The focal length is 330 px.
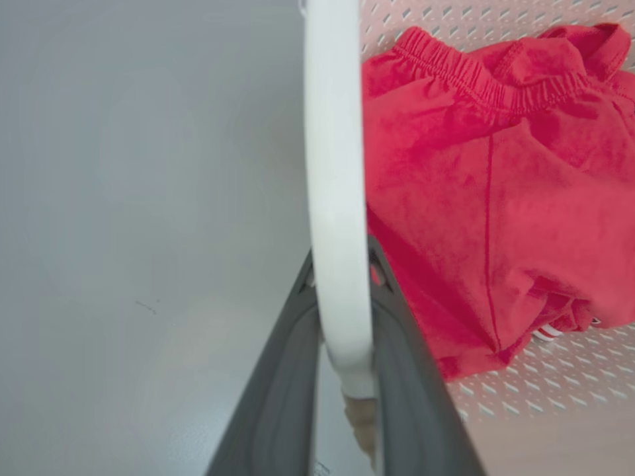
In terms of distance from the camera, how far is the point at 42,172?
0.224 metres

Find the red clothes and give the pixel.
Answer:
[508, 198]

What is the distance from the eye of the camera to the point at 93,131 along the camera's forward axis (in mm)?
225

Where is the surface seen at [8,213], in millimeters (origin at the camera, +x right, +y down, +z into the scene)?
(-213, -17, 223)

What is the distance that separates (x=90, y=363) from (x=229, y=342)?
95 millimetres

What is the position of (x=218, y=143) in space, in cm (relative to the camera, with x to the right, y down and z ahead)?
(-7.0, -6.7, 23.1)

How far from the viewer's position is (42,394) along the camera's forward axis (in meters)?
0.227

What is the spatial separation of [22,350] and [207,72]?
9.25 inches

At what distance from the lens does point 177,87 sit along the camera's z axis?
0.229 metres

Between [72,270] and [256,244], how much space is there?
12.6 cm

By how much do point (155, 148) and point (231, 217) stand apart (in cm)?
7.2

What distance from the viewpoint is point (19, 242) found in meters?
0.225

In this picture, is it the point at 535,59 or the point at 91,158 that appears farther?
the point at 91,158

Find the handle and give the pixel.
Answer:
(336, 198)

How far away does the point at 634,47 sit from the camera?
0.562ft

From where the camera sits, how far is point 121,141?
0.746 ft

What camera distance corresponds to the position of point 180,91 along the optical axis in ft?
0.751

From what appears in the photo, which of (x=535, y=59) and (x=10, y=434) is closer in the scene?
(x=535, y=59)
